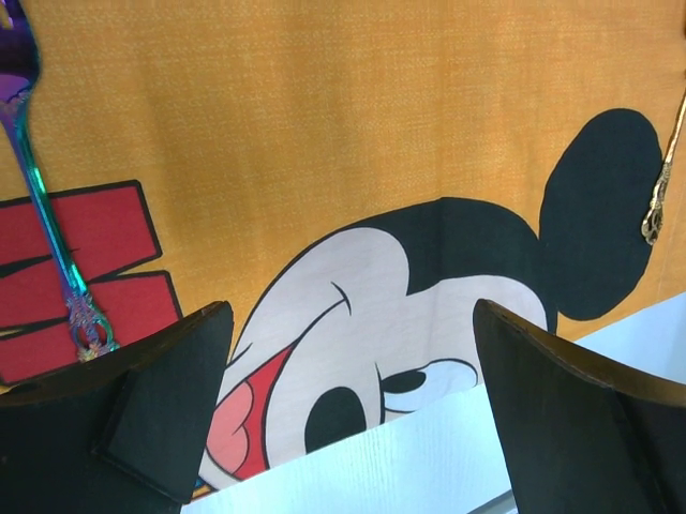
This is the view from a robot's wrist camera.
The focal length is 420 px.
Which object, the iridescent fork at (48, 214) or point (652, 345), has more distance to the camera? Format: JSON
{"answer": "point (652, 345)"}
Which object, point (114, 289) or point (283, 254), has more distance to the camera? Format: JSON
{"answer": "point (283, 254)"}
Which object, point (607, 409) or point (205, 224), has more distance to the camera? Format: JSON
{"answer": "point (205, 224)"}
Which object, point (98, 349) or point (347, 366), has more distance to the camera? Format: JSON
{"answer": "point (347, 366)"}
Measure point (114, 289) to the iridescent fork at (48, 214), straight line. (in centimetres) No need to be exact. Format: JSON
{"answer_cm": 4}
